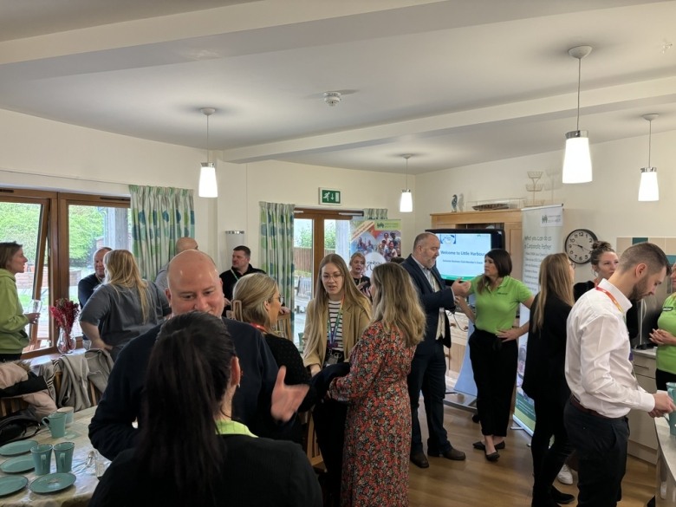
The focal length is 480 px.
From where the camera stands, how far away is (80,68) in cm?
254

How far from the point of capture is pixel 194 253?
162cm

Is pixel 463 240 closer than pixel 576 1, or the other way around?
pixel 576 1

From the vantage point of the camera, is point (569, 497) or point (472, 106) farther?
point (472, 106)

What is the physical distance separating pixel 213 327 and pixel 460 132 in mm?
3735

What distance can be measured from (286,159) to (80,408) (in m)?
3.69

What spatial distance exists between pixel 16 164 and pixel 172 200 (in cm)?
150

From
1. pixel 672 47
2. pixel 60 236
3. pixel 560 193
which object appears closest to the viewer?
pixel 672 47

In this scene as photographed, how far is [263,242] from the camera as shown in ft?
20.1

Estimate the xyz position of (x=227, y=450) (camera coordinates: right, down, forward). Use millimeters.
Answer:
(-195, 347, 841)

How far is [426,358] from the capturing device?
3.35 meters

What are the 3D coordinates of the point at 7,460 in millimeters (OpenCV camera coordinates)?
(-1260, 789, 1815)

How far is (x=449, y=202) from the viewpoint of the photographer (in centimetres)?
718

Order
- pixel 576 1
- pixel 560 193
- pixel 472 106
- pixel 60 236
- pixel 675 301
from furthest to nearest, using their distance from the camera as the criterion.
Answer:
pixel 560 193 > pixel 60 236 > pixel 472 106 > pixel 675 301 > pixel 576 1

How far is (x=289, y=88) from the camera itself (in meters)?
3.30

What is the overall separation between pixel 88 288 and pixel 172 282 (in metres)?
3.15

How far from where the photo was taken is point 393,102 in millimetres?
3656

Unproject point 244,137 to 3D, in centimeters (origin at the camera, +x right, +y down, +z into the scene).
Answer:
(-95, -119, 486)

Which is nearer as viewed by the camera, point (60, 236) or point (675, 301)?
point (675, 301)

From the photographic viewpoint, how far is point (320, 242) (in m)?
7.15

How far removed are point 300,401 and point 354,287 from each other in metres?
1.29

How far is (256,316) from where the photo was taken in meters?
2.04

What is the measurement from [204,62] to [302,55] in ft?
1.94
